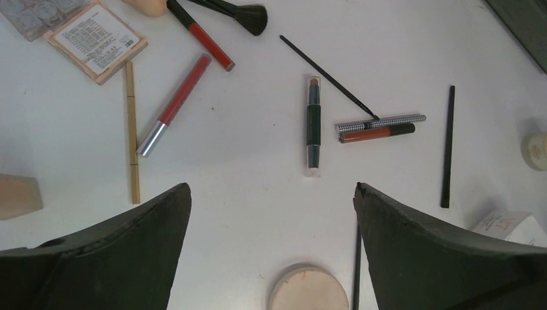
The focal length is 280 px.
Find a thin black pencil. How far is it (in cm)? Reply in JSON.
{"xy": [447, 145], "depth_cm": 37.4}
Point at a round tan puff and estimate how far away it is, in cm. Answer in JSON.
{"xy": [308, 290], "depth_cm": 29.6}
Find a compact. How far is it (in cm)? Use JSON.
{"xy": [97, 39], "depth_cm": 28.9}
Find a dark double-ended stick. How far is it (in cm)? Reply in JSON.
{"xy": [313, 126], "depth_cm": 32.4}
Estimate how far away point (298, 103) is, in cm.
33.9
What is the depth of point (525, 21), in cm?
41.0
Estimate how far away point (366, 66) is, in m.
0.370
